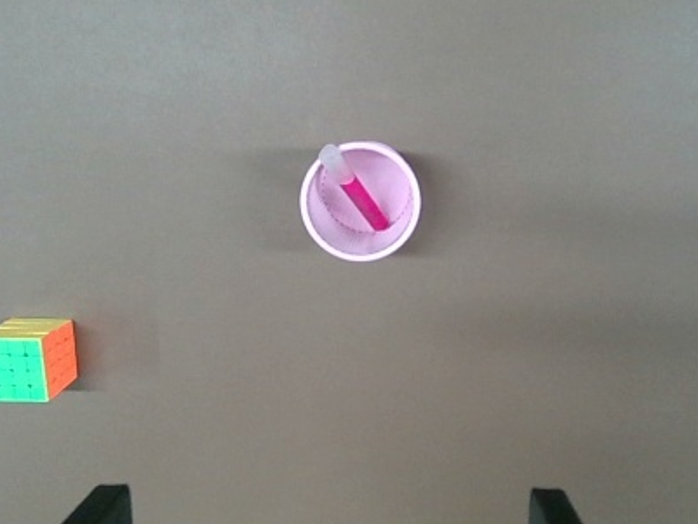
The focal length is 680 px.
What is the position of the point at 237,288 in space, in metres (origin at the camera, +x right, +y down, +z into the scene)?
(-0.103, 0.025, 0.634)

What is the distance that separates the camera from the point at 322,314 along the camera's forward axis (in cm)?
63.2

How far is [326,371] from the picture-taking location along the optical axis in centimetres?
64.4

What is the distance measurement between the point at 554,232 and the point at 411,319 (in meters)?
0.151

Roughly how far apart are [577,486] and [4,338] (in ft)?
1.807

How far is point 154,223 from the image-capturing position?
627 mm

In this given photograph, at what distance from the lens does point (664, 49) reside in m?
0.559

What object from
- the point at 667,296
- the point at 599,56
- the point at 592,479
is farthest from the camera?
the point at 592,479

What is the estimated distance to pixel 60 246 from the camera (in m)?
0.639

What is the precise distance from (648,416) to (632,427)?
0.058 ft

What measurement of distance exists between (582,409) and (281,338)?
0.965 feet

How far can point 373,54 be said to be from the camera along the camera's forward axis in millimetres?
580

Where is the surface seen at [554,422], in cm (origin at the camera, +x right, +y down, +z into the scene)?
(19.7, 15.4, 63.6)

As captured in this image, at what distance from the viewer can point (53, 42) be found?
0.600m

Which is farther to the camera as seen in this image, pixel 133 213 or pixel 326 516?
pixel 326 516

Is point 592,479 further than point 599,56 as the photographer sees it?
Yes

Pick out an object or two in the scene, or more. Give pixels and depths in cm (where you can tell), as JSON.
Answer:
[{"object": "pink mesh cup", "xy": [402, 206]}, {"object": "pink marker", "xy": [362, 199], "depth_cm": 55.1}]

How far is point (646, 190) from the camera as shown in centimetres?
58.4
